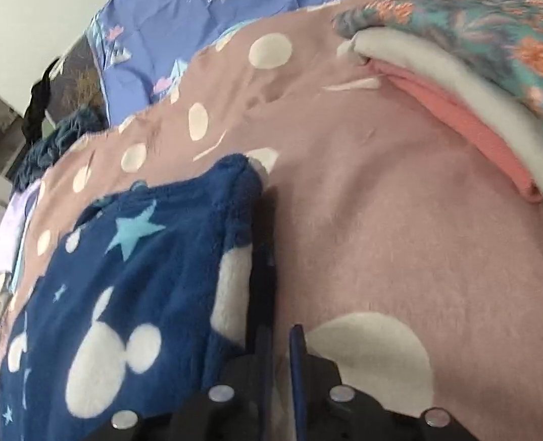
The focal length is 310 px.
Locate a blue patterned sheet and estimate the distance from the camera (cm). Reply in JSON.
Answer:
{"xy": [224, 9], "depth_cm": 71.8}

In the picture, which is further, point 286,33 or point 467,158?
point 286,33

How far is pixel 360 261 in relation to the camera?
0.133m

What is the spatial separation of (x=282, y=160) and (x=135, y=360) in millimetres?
159

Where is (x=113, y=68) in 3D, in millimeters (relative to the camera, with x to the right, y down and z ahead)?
(-550, -549, 901)

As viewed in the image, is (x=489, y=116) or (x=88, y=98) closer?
(x=489, y=116)

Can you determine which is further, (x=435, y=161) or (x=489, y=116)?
(x=435, y=161)

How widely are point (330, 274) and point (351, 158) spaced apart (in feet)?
0.253

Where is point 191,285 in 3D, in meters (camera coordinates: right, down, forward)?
(-0.033, 0.026, 0.123)

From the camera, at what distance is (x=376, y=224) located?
0.141 meters

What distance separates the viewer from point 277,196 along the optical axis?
19.2cm

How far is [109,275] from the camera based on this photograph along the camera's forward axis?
0.173 m

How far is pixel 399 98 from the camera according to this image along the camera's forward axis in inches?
8.82

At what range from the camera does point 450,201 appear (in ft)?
0.416

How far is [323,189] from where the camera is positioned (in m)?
0.172

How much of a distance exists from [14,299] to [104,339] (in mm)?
769

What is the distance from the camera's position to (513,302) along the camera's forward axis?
8.8 centimetres

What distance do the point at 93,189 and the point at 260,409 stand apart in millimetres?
708
